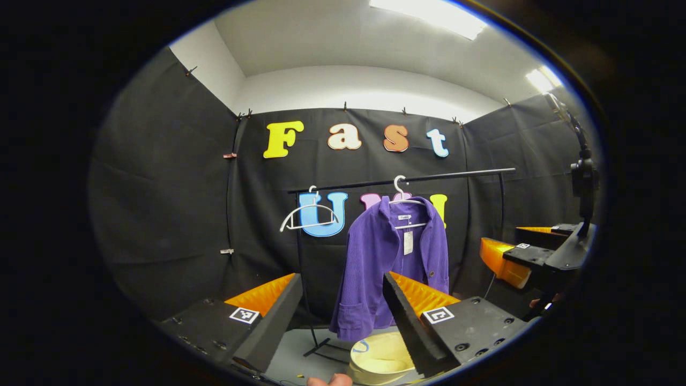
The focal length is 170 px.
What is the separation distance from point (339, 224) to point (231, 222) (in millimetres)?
717

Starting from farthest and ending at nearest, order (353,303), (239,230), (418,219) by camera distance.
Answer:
1. (239,230)
2. (418,219)
3. (353,303)

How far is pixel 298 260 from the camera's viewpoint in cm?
103.1

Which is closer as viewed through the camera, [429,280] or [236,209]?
[429,280]

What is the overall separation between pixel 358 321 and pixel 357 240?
0.37 meters

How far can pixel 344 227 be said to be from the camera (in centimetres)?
106.4

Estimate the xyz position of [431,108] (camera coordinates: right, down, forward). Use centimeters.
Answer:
(91.3, -101.5, 135.7)

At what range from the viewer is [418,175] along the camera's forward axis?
116.5cm

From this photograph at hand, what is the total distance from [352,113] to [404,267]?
1194 millimetres

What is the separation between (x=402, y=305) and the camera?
0.08m

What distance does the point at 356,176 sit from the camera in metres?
1.12

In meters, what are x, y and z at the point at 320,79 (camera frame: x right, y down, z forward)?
(-0.231, -1.427, 1.432)

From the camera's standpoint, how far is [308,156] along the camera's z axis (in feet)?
3.58

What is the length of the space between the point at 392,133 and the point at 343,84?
0.91m

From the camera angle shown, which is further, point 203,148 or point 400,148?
point 400,148

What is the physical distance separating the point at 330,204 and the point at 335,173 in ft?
0.76

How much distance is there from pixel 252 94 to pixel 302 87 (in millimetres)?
565

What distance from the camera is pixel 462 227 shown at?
1.15 meters

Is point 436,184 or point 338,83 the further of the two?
point 338,83

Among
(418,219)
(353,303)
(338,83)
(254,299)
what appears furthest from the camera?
(338,83)

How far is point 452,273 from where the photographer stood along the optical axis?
43.71 inches

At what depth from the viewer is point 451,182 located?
116.7cm

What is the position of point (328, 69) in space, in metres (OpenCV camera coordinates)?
(-0.156, -1.669, 1.471)
